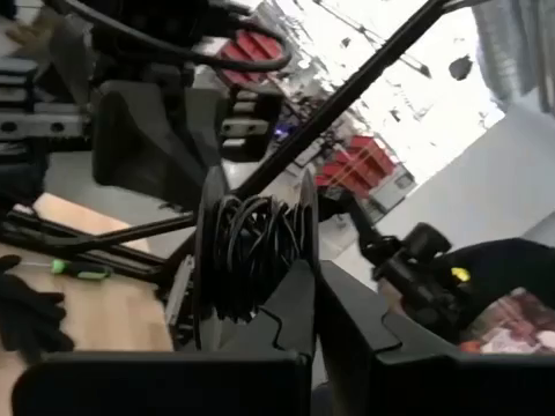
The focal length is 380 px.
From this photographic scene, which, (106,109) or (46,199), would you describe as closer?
(106,109)

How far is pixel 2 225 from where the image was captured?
620mm

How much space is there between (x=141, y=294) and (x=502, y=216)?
385.0 centimetres

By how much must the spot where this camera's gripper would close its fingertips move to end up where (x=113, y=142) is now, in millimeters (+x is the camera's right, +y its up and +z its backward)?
(-94, 53, -83)

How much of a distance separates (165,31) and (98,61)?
41 mm

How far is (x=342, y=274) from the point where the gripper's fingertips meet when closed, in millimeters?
20

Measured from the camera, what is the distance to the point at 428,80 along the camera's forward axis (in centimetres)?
412.4

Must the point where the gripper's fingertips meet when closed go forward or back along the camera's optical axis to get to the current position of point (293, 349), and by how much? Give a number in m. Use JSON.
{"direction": "back", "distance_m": 0.052}

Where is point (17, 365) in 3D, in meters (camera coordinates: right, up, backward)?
(-0.357, -0.217, -0.509)

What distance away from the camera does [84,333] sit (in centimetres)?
62.2

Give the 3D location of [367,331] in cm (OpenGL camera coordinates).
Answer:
(1.5, -2.1, -6.4)

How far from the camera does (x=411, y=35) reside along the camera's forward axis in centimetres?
68.2

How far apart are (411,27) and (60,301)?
2.544 feet

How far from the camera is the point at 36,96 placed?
18.7 centimetres

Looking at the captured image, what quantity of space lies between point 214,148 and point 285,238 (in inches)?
3.82

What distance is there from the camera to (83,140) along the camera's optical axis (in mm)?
202

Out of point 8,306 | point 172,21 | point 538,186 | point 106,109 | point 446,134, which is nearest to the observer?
point 106,109

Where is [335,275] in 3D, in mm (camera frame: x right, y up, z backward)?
(14, -16, -90)

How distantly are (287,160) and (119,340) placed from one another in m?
0.464

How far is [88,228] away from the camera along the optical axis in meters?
0.790

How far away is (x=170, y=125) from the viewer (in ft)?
0.640

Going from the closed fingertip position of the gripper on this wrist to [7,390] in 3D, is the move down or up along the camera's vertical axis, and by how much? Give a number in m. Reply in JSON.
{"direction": "down", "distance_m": 0.216}

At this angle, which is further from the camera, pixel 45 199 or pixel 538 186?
pixel 538 186

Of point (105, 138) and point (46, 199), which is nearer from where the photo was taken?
point (105, 138)

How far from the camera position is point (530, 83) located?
12.158 ft

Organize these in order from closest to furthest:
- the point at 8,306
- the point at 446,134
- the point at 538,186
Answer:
the point at 8,306
the point at 538,186
the point at 446,134

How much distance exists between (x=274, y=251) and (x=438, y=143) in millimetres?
4594
